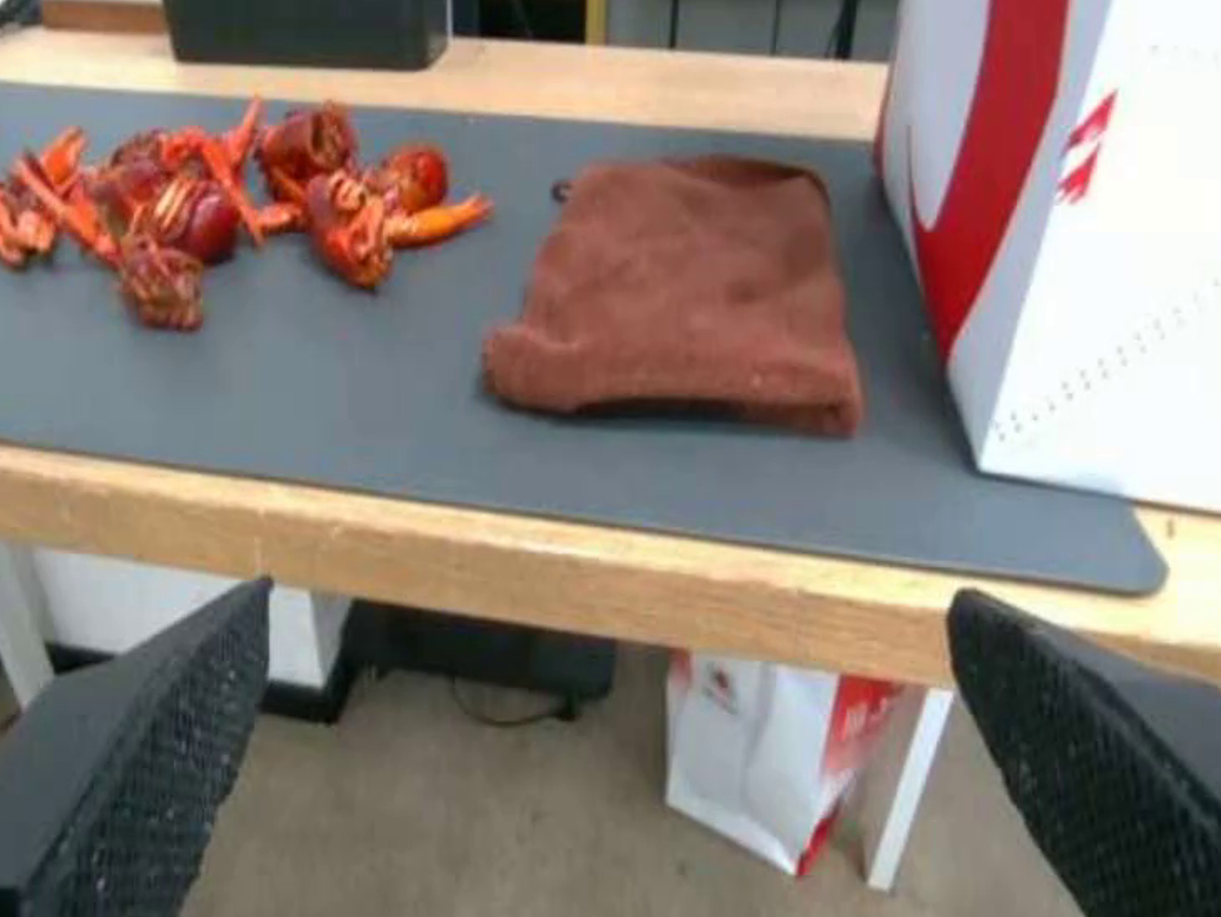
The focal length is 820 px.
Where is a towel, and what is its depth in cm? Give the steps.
Position in the image: (688, 300)
Endpoints: (530, 275), (845, 301)
Size in the image = sqrt((845 - 530)**2 + (301 - 275)**2) = 316 px
Physical size ~ 12.9 cm
Depth = focal length * physical size / size in the image = 820 * 12.9 / 316 = 33.5 cm
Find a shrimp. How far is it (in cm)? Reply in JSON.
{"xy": [201, 201], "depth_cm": 37.4}
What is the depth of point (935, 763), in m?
1.282
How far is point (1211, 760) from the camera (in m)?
0.080
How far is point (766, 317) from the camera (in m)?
0.299
